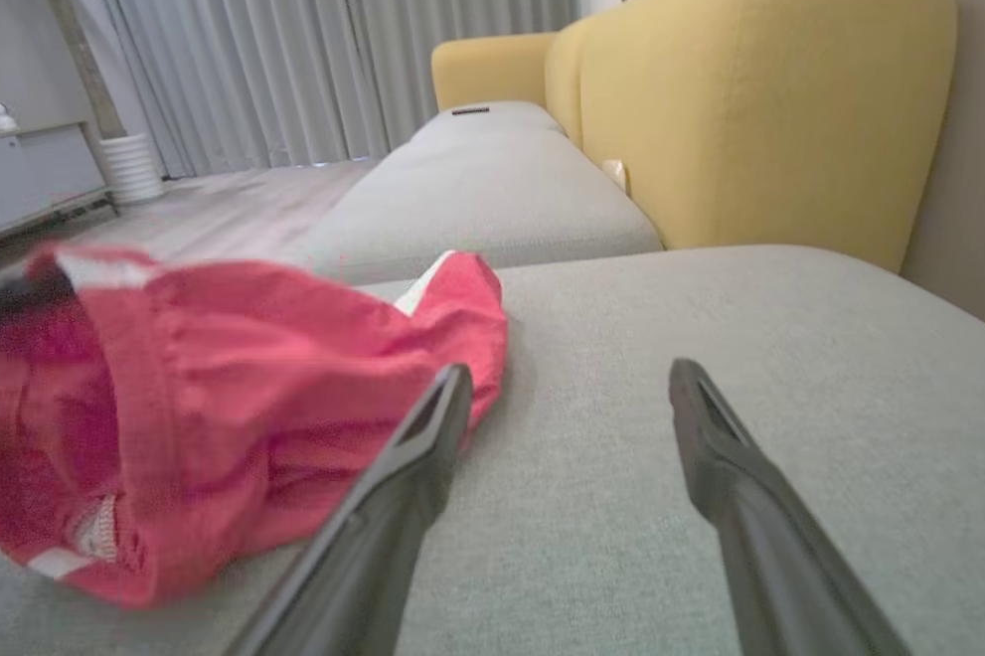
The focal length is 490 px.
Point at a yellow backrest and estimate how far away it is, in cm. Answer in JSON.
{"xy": [760, 89], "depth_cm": 55.1}
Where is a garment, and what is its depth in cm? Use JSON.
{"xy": [224, 409], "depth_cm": 19.0}
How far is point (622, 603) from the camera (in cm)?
18.7
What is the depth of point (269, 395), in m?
0.199
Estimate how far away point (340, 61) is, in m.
3.363
